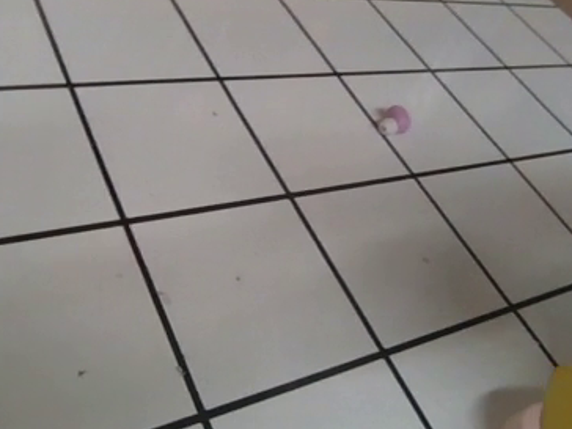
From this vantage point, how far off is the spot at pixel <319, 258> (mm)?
335 millimetres
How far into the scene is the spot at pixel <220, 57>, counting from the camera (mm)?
415 millimetres
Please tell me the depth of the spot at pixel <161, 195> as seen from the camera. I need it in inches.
12.6 inches
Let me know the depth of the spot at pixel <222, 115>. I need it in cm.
37.7 centimetres
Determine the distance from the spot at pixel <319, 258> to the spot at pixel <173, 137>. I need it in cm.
10.6 centimetres
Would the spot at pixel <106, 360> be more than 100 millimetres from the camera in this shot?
yes
